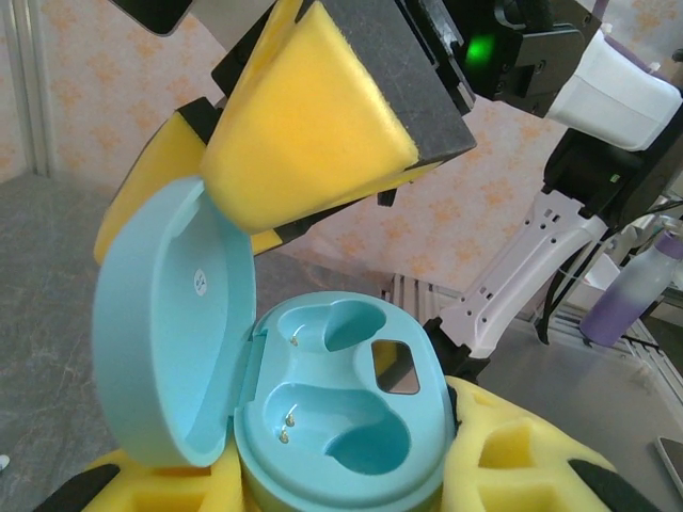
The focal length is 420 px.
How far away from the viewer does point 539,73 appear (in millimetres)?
213

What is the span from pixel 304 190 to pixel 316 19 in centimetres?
2.9

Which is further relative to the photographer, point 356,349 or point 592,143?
point 592,143

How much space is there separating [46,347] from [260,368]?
1.783 feet

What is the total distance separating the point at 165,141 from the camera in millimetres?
135

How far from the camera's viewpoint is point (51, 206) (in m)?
0.718

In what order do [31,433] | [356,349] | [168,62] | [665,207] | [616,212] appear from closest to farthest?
1. [356,349]
2. [616,212]
3. [31,433]
4. [665,207]
5. [168,62]

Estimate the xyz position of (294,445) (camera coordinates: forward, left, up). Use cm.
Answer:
(6.6, 0.7, -3.0)

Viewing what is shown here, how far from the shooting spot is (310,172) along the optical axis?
0.250ft

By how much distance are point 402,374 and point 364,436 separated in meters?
0.014

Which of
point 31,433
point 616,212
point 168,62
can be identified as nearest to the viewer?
point 616,212

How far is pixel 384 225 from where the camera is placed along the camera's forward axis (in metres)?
0.793

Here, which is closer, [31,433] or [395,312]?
[395,312]

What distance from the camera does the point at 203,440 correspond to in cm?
6.5

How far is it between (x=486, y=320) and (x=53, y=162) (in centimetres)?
84.4

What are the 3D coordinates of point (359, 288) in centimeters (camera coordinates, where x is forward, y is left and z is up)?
(76.7, -4.1, -5.7)

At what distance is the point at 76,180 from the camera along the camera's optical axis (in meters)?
0.835

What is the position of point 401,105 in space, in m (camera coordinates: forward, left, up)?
(0.081, -0.013, 0.029)

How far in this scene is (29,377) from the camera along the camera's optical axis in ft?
1.523

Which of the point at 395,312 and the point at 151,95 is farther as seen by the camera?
the point at 151,95

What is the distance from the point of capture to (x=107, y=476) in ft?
0.197

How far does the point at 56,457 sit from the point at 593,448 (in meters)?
0.685

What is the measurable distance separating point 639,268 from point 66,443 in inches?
35.60
